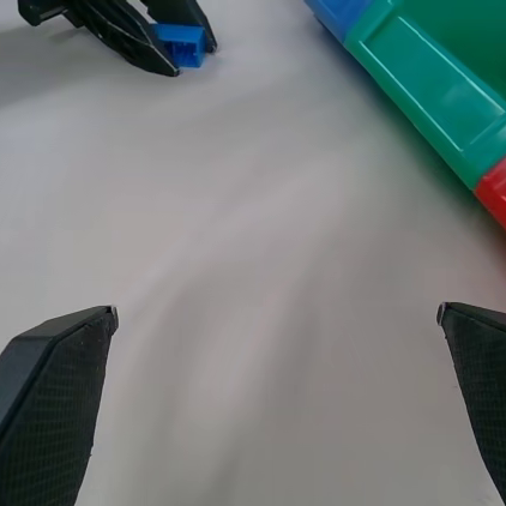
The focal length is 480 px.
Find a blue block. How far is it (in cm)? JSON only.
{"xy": [184, 41], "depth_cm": 25.8}
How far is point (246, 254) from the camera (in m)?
0.176
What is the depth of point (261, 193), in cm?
19.9
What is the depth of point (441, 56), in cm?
18.8
